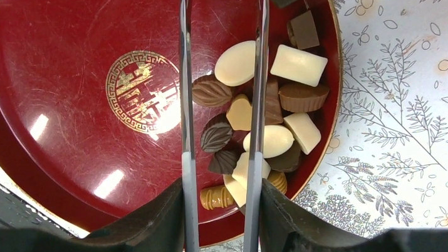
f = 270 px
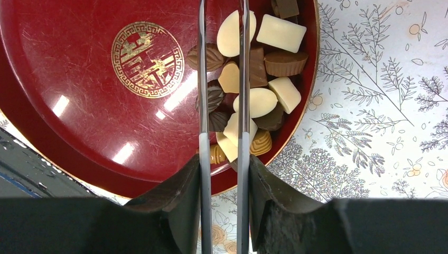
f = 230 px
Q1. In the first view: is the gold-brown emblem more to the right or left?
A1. Left

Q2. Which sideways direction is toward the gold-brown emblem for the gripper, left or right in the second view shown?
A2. Left

